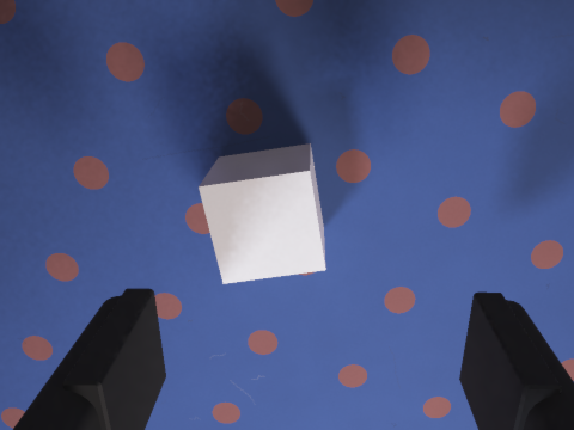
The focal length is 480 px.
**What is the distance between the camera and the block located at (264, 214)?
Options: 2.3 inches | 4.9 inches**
4.9 inches

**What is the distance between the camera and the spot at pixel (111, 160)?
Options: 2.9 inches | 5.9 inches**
5.9 inches

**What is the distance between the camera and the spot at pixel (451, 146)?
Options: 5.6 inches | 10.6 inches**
5.6 inches

